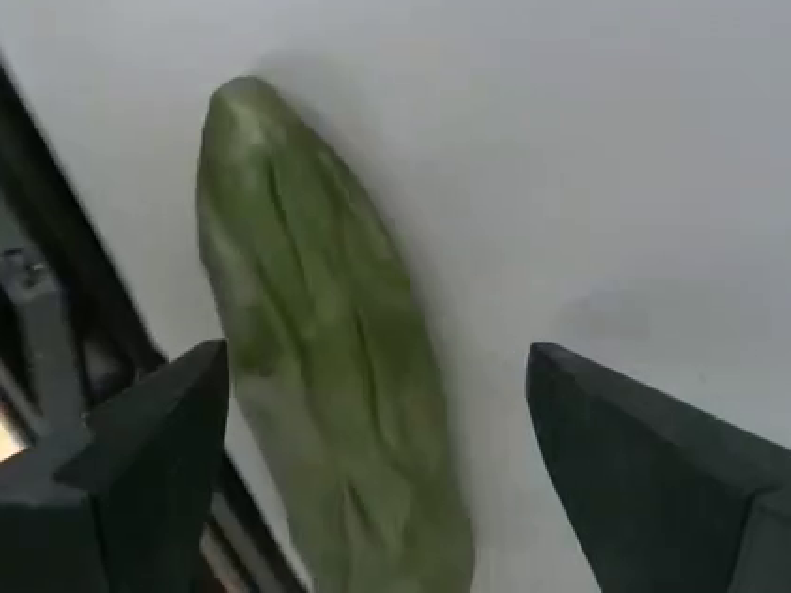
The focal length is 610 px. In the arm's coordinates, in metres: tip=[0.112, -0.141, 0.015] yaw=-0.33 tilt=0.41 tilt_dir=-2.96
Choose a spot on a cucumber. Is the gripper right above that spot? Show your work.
Cucumber: pixel (320, 349)
Spot straight below the gripper: (396, 333)
Error right in the picture ≈ -0.013 m
Error up in the picture ≈ -0.002 m
Picture right, in the arm's axes = (cos(yaw), sin(yaw)) = (cos(-0.33), sin(-0.33)) = (0.946, -0.324)
Picture up, in the arm's axes = (-sin(yaw), cos(yaw)) = (0.324, 0.946)
Move = error right × picture right + error up × picture up = -0.013 × (0.946, -0.324) + (-0.002) × (0.324, 0.946) = (-0.013, 0.002) m
Target = tip + move = (0.112, -0.141) + (-0.013, 0.002) = (0.099, -0.139) m
Length of the move = √((-0.013)² + 0.002²) = 0.013 m
Lined up (within 0.02 m)? 0.013 < 0.02, so yes
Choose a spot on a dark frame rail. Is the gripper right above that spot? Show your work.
Dark frame rail: pixel (0, 256)
Spot straight below the gripper: (396, 333)
Error right in the picture ≈ -0.103 m
Error up in the picture ≈ -0.006 m (measured in the arm's xy plane; from this camera angle, the point appears above the landing spot)
Picture right, in the arm's axes = (cos(yaw), sin(yaw)) = (cos(-0.33), sin(-0.33)) = (0.946, -0.324)
Picture up, in the arm's axes = (-sin(yaw), cos(yaw)) = (0.324, 0.946)
Move = error right × picture right + error up × picture up = -0.103 × (0.946, -0.324) + (-0.006) × (0.324, 0.946) = (-0.099, 0.028) m
Target = tip + move = (0.112, -0.141) + (-0.099, 0.028) = (0.013, -0.113) m
Length of the move = √((-0.099)² + 0.028²) = 0.103 m
Lined up (within 0.02 m)? 0.103 ≥ 0.02, so no
